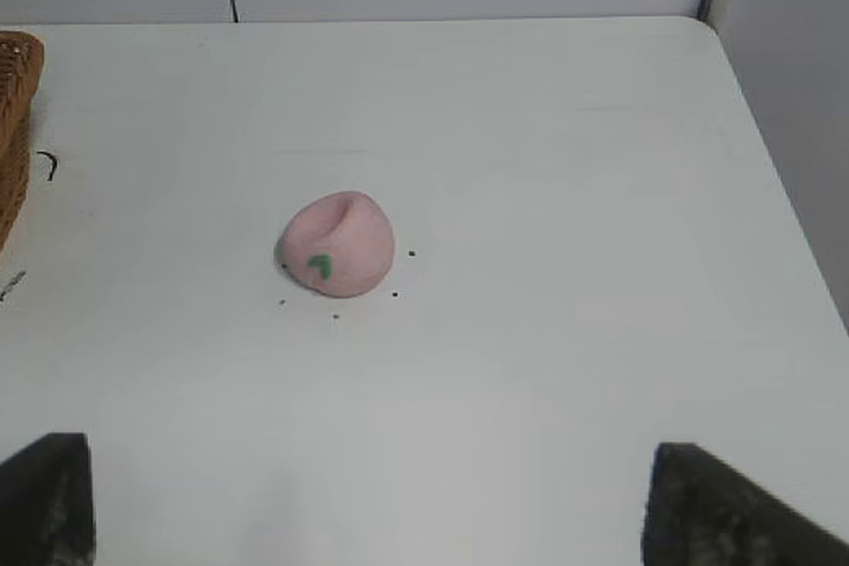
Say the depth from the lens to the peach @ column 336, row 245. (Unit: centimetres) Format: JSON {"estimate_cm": 46.4}
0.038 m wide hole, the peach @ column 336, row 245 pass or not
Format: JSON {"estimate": false}
